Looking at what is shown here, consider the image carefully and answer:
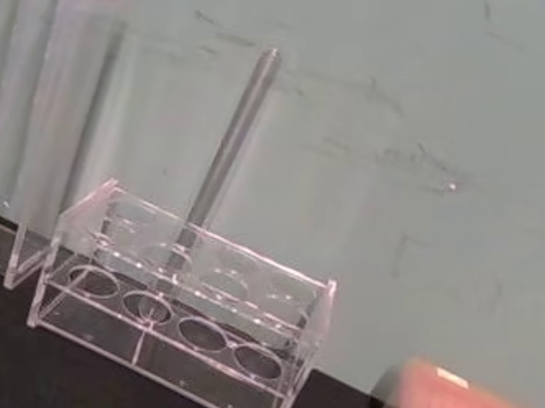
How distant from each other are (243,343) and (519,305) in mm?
169

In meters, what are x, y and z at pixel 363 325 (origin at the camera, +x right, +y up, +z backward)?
(0.058, -0.080, -0.428)

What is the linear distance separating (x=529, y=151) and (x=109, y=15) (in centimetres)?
24.4

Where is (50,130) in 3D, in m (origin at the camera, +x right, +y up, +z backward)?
(-0.148, 0.049, -0.418)

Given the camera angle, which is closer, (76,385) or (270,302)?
(76,385)

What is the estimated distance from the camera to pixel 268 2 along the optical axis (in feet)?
1.240

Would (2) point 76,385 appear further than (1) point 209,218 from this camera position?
No

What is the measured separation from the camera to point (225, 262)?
424 mm

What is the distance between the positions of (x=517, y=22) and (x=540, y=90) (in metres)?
0.039

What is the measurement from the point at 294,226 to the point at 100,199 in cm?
12.3

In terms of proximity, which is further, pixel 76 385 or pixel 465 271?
pixel 465 271

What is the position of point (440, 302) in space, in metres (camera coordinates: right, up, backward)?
(0.103, -0.062, -0.414)

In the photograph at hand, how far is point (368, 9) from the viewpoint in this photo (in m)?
0.370

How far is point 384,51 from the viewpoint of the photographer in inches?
14.77

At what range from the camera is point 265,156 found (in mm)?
406

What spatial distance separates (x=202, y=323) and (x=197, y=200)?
0.080 m

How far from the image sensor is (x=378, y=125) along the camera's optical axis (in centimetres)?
38.8

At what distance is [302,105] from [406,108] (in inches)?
2.31

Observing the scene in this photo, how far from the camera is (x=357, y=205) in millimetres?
405

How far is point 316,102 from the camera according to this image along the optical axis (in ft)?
1.281

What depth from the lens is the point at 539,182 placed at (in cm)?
38.2
